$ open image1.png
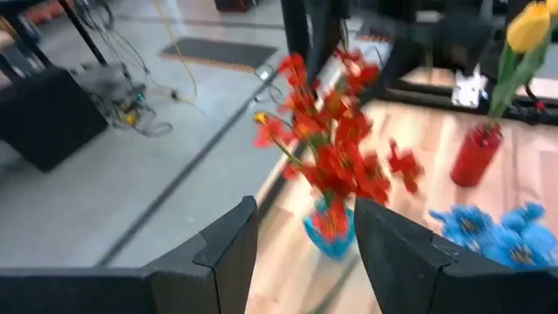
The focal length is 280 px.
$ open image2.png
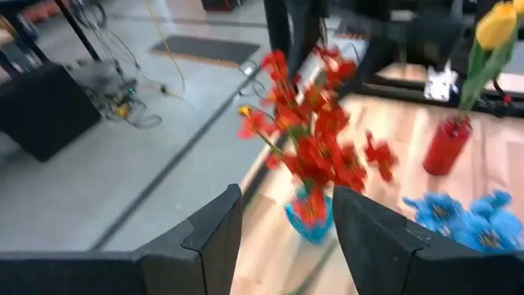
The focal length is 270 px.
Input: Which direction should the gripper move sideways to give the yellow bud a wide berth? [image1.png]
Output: Left.
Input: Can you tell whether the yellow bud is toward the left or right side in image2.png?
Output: Right.
